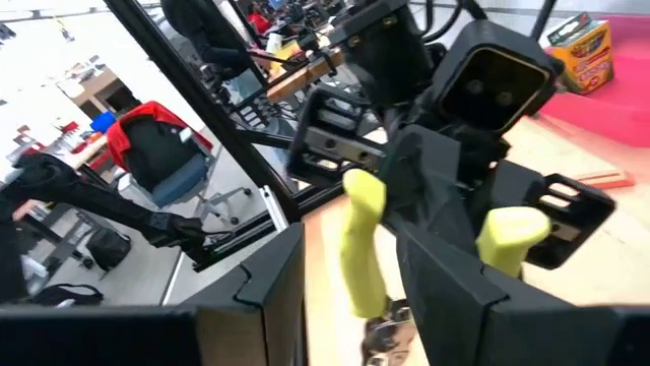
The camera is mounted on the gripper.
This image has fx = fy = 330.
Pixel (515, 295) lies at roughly 6.1 cm from the camera.
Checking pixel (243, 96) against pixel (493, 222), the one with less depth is pixel (493, 222).
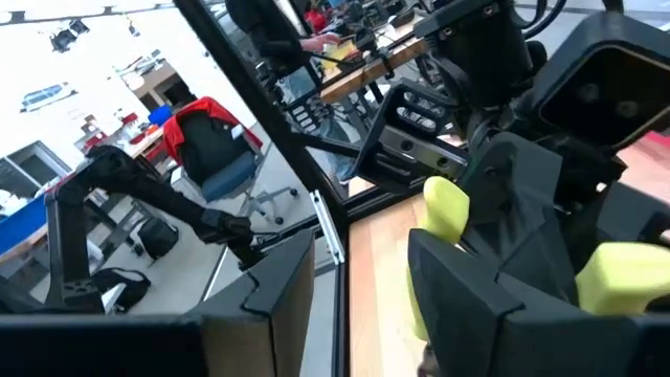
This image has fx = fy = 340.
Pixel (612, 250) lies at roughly 9.9 cm from the camera.
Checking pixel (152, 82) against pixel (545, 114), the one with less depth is pixel (545, 114).
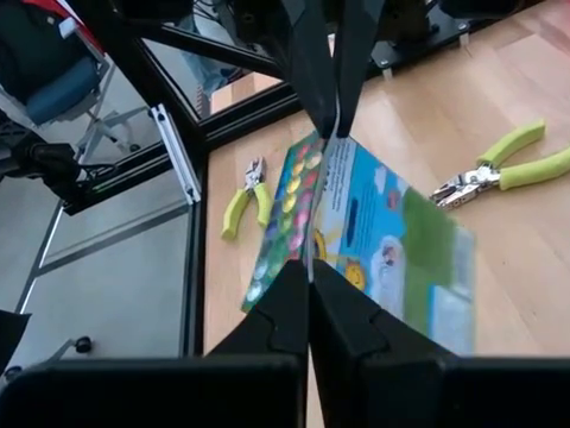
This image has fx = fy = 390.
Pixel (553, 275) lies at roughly 30.5 cm from the camera.
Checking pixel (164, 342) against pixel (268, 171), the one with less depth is pixel (268, 171).
